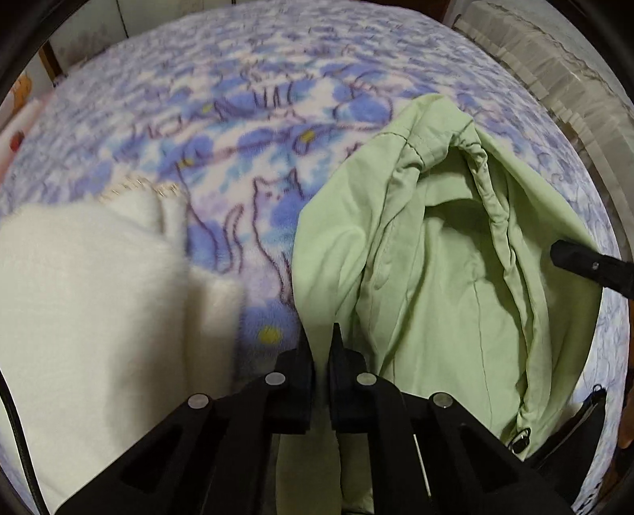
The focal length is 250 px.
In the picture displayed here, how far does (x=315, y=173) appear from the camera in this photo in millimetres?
182

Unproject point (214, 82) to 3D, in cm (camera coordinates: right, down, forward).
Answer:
(-12.8, -22.4, 23.6)

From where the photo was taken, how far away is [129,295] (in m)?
0.079

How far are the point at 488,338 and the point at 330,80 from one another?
30.9 cm

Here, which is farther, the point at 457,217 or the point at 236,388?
the point at 457,217

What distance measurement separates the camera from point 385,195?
4.93 inches

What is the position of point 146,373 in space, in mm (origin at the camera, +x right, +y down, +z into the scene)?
(-71, 47, 76)

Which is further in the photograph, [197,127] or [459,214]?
[197,127]

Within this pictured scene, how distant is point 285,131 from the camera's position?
0.648 ft

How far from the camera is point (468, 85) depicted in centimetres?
28.5

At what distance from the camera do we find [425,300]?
5.80 inches

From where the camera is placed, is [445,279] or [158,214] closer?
[158,214]

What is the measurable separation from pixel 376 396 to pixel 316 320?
0.152 ft

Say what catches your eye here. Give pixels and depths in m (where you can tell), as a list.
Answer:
- white fluffy garment (83, 298)
- cream quilted wall (556, 70)
- light green hooded jacket (436, 258): 0.157 m

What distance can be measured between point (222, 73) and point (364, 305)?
33.9 centimetres

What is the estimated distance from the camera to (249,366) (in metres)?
0.135

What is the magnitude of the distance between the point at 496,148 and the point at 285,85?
228 millimetres

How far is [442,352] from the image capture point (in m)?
0.137
